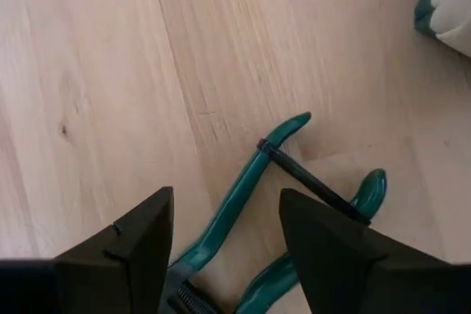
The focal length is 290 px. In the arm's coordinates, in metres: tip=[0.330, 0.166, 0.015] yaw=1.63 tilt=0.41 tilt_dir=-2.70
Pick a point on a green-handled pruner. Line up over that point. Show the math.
Green-handled pruner: pixel (183, 300)
Going straight down, the gripper lands at: (234, 195)
Offset right in the picture ~ -0.023 m
Offset up in the picture ~ -0.049 m
Picture right, in the arm's axes = (cos(yaw), sin(yaw)) = (cos(1.63), sin(1.63)) = (-0.059, 0.998)
Picture up, in the arm's axes = (-sin(yaw), cos(yaw)) = (-0.998, -0.059)
Move = offset right * picture right + offset up * picture up = -0.023 * (-0.059, 0.998) + (-0.049) * (-0.998, -0.059) = (0.050, -0.020) m
New position = tip + move = (0.330, 0.166) + (0.050, -0.020) = (0.380, 0.146) m
Distance to move = sqrt(0.050**2 + (-0.020)**2) = 0.054 m
Lined up before moving (within 0.02 m)? 0.054 >= 0.02, so no
